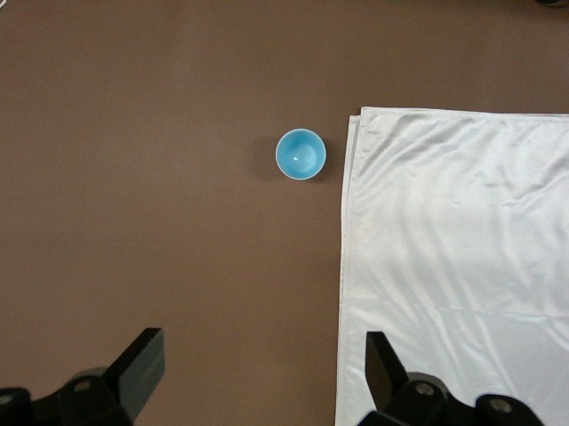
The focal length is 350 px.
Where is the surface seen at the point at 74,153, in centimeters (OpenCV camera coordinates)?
(-39.0, -11.5, 62.6)

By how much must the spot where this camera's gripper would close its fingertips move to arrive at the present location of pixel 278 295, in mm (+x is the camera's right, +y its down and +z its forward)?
(-5, 81, 466)

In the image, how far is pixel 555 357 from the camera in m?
0.613

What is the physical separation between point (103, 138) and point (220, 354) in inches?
17.82

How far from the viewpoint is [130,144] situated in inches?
24.35

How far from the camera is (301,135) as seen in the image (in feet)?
1.818

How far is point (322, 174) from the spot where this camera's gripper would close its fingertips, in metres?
0.468

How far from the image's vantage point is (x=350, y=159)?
60.0 centimetres

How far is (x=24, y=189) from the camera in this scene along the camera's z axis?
0.637 metres

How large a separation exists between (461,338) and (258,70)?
59.9cm

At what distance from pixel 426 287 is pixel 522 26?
0.466 meters

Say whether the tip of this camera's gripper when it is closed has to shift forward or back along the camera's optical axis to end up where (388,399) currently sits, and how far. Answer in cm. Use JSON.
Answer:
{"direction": "back", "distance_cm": 5.0}

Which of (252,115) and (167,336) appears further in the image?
(167,336)

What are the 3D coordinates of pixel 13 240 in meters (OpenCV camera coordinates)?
(-0.519, 0.046, 0.648)

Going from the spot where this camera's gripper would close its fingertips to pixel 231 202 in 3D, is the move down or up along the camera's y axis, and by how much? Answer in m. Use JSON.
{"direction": "up", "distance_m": 0.087}

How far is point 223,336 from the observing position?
2.110 ft

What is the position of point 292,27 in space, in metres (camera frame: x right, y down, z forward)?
(0.008, -0.323, 0.585)

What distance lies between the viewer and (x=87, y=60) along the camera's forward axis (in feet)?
1.996

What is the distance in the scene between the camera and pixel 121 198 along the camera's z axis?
0.629 m

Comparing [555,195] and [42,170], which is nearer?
[555,195]

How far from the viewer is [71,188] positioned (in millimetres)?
632

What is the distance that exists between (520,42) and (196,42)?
0.546 meters

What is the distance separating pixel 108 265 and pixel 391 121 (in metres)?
0.577

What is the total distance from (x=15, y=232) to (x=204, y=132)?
0.409 m
